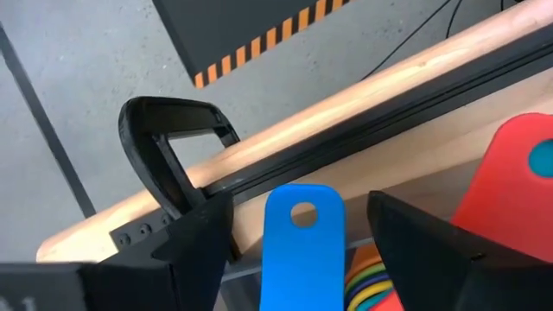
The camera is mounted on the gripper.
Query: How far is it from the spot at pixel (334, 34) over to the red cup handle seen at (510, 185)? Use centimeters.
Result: Approximately 96.9 cm.
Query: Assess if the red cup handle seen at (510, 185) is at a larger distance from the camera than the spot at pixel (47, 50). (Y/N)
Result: N
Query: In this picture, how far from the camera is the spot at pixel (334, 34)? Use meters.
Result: Approximately 0.942 m.
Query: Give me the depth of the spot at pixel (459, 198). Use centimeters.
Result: Depth: 16.5 cm.
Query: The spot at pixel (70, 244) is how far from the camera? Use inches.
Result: The depth is 9.0 in.
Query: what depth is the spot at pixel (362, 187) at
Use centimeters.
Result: Depth: 17.4 cm.
